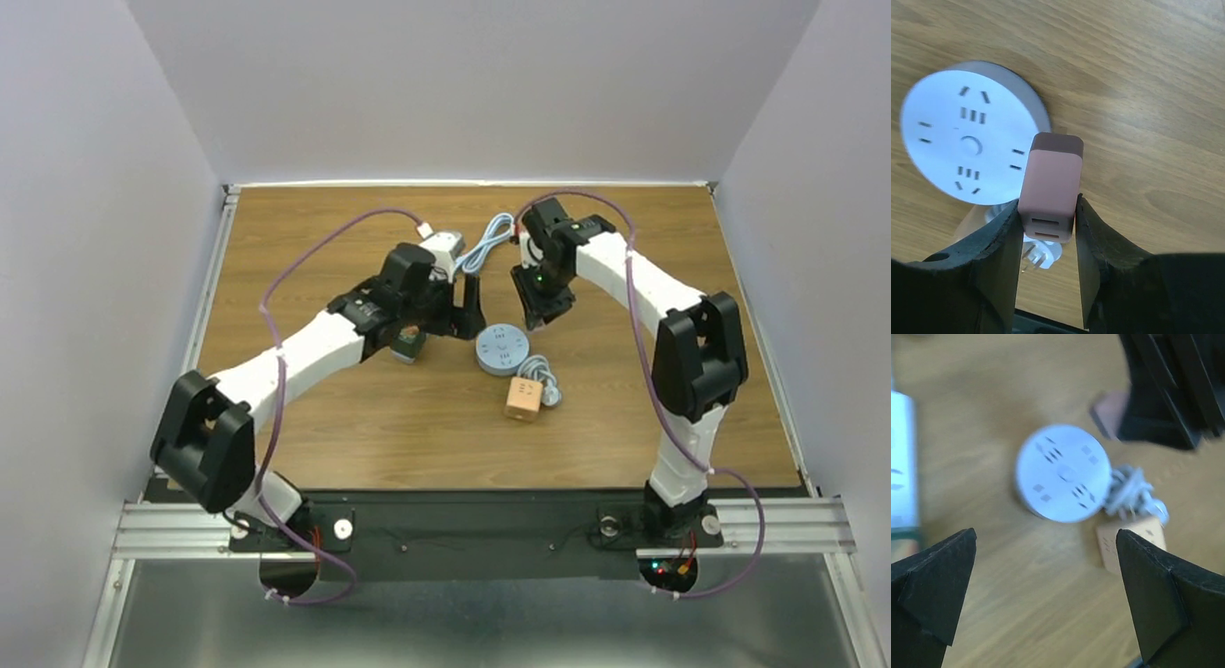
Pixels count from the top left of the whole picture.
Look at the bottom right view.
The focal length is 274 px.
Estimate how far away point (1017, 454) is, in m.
0.29
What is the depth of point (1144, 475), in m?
0.35
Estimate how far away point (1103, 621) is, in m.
0.34
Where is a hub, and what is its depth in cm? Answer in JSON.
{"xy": [1065, 473], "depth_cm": 28.1}
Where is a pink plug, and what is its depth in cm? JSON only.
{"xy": [1107, 412], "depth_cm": 24.1}
